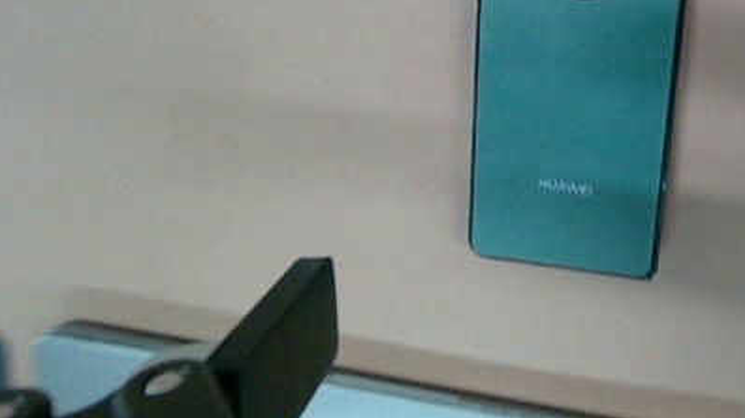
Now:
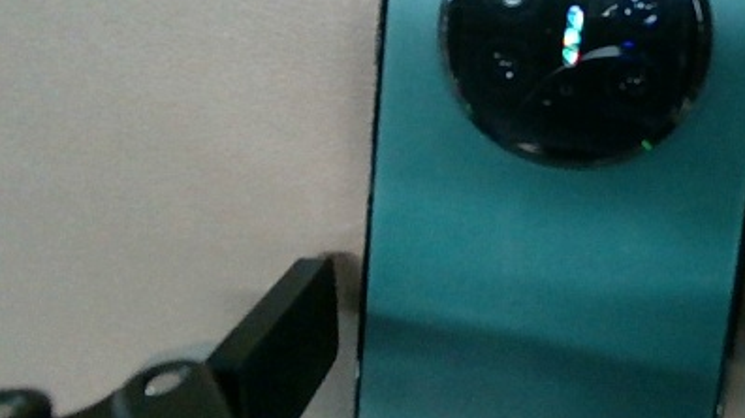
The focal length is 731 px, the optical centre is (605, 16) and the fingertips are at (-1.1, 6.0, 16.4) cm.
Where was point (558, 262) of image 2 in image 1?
[576, 58]
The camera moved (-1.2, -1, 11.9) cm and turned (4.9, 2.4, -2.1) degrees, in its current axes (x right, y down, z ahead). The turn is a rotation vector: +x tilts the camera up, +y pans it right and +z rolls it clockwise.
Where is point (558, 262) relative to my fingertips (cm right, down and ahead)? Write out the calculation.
Match in image 1: (576, 58)
Lens distortion: small
Corrected for the turn = (576, 58) rotated by (-4.9, -2.4, 2.1) degrees = (542, 120)
Shift in y = 120 - 262 = -142 px
Pixels from centre = 120 - 16 = 104 px
Depth = (focal length * move down - pixels from centre * move ahead) / shift = (731 * (-1) - 104 * 11.9) / (-142) = (-731 - 1237.6) / (-142) = -1968.6 / (-142) = 13.9 cm
Right of the camera = (x - centre x) * depth / focal length = (558 - 605) * 13.9 / 731 = -0.9 cm
Down from the camera = (y - centre y) * depth / focal length = (262 - 16) * 13.9 / 731 = 4.7 cm
From the fingertips = (right, down, depth) - fingertips = (-0.9, 4.7, 13.9) - (-1.1, 6.0, 16.4) = (0.2, -1.3, -2.5) cm
If I closed now, would that point be between the fingertips? maybe
